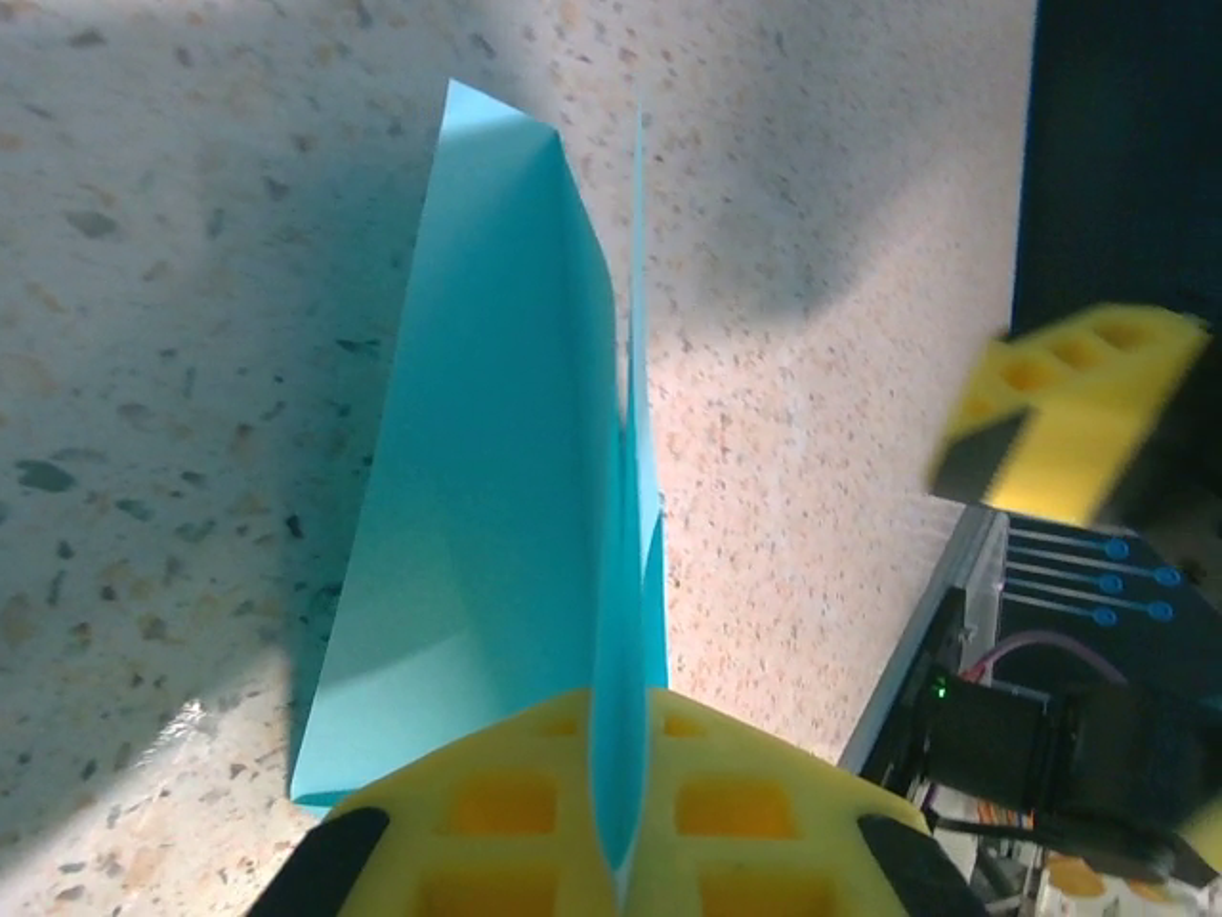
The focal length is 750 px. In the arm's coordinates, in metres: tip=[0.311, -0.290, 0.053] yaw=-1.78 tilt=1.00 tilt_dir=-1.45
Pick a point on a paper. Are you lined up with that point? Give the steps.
Paper: at (487, 497)
Going straight down, the gripper lands at: (408, 648)
Offset right in the image: about 0.017 m
Offset up in the image: about 0.022 m
Image right, in the arm's axes = (cos(yaw), sin(yaw)) = (cos(-1.78), sin(-1.78)) = (-0.208, -0.978)
Image up, in the arm's axes = (-sin(yaw), cos(yaw)) = (0.978, -0.208)
Move = offset right * image right + offset up * image up = 0.017 * (-0.208, -0.978) + 0.022 * (0.978, -0.208) = (0.018, -0.021) m
Goal = tip + move = (0.311, -0.290) + (0.018, -0.021) = (0.329, -0.311) m
Distance to move = sqrt(0.018^2 + (-0.021)^2) = 0.028 m
Lined up (within 0.02 m)? 0.028 >= 0.02, so no
